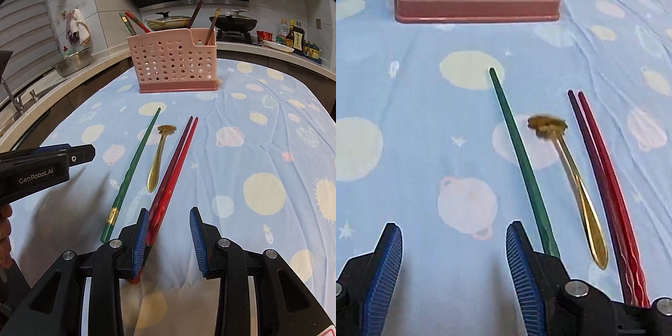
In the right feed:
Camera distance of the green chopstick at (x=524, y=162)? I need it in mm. 202 mm
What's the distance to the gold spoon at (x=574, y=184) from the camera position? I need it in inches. 7.9 in
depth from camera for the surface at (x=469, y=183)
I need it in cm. 18.8 cm
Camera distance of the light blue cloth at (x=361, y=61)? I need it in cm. 23.5 cm
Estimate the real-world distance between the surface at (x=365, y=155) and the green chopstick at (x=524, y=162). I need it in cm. 10.2 cm
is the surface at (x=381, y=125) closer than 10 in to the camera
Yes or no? Yes
